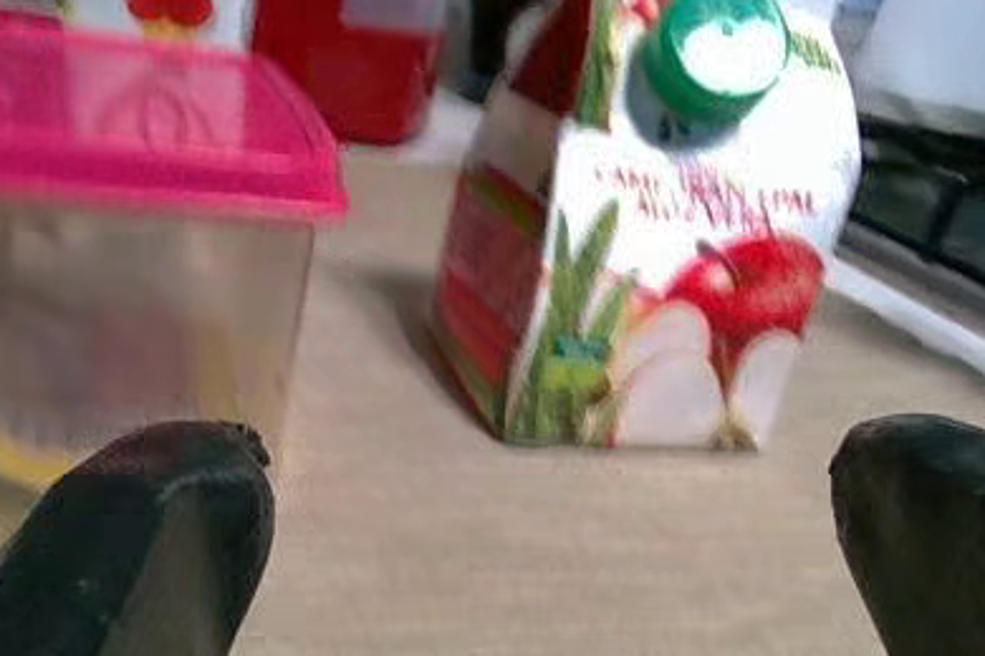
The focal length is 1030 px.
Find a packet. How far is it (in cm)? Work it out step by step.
Pixel: (660, 170)
Endpoints: (480, 124), (831, 247)
Size in pixels = √((831 - 480)² + (247 - 124)²) = 372 px
Actual size ≈ 8.1 cm
Distance from the camera = focal length · actual size / size in pixels = 1030 · 8.1 / 372 = 22.4 cm
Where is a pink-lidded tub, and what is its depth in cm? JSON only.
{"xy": [122, 195], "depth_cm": 13.3}
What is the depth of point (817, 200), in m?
0.213
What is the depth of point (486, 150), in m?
0.234
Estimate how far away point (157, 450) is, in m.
0.086
